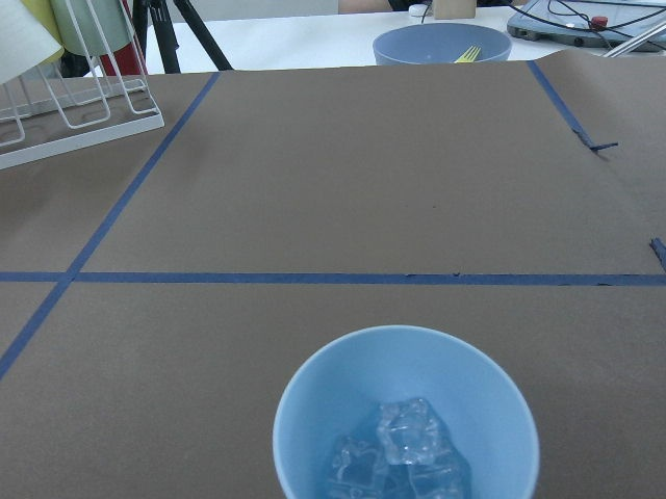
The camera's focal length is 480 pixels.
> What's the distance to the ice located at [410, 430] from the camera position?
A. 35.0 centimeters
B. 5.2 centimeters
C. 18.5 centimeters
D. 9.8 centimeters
C. 18.5 centimeters
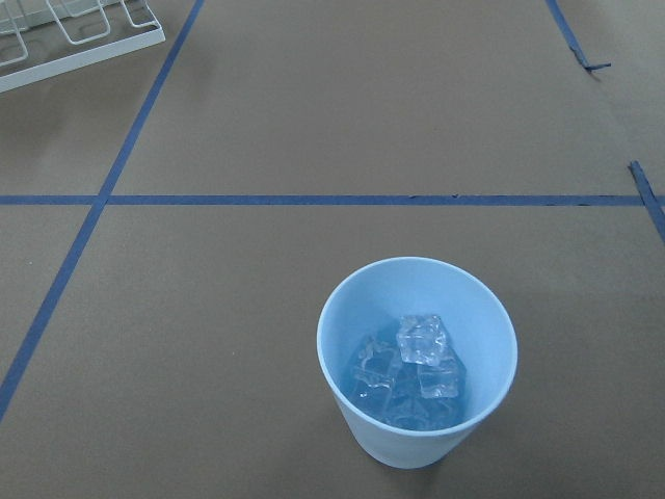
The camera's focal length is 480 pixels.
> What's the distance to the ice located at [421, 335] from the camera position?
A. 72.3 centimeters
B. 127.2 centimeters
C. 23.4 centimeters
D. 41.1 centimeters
C. 23.4 centimeters
